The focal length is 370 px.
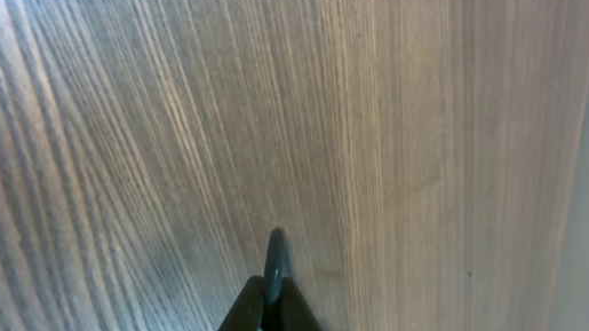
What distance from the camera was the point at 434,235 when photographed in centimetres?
30.0

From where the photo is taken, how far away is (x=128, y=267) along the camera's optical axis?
15.3 centimetres

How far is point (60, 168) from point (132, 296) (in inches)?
2.52

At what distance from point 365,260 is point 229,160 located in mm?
131

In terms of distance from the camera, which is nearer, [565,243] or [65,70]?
[65,70]

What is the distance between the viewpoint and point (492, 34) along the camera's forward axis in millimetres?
280

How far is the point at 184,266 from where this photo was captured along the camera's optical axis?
17.0 centimetres

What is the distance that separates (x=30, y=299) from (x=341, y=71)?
0.172 metres

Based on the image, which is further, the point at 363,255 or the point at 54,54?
the point at 363,255

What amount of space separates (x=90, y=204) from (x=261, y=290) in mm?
91

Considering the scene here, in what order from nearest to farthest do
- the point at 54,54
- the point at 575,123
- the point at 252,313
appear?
the point at 252,313 → the point at 54,54 → the point at 575,123

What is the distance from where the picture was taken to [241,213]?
0.597 feet

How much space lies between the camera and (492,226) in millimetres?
362

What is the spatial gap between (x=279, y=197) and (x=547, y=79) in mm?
308

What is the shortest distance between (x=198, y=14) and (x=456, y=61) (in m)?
0.189

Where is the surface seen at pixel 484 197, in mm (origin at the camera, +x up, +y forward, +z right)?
(-28, 336, 167)

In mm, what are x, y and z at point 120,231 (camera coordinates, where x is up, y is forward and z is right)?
(-27, 148, -71)

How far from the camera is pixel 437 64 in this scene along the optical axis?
24.8 cm

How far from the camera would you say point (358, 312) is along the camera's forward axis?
263 millimetres

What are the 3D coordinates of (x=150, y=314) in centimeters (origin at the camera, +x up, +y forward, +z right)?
(-6.8, 16.5, -6.6)

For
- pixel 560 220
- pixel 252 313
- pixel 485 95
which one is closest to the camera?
pixel 252 313

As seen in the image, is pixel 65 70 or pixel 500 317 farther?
pixel 500 317

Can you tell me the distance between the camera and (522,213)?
39.9cm
